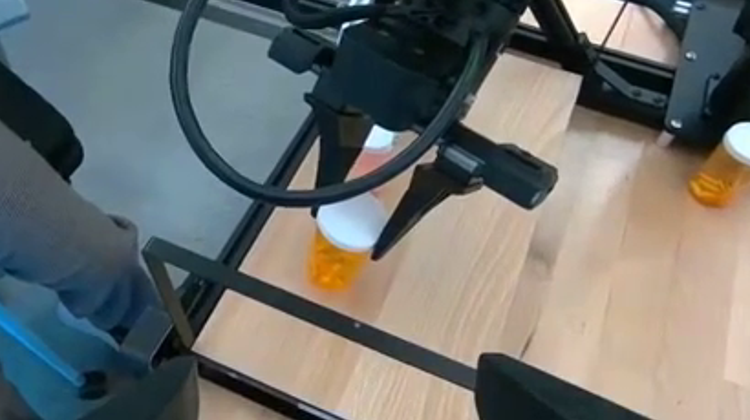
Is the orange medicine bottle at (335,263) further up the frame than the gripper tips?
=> Yes.
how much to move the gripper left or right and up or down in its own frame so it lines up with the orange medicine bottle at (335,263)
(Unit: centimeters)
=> Right by 1.8 cm / down by 7.9 cm.
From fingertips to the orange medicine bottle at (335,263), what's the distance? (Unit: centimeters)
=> 29.8 cm.
